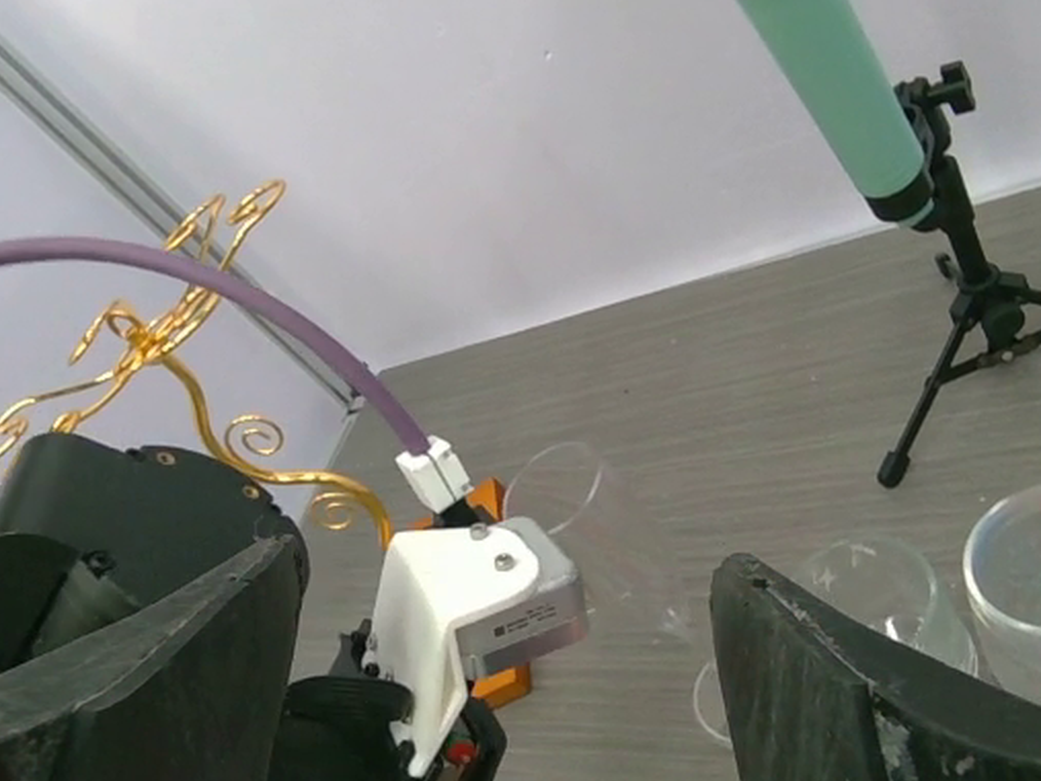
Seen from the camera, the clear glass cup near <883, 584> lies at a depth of 15 in.
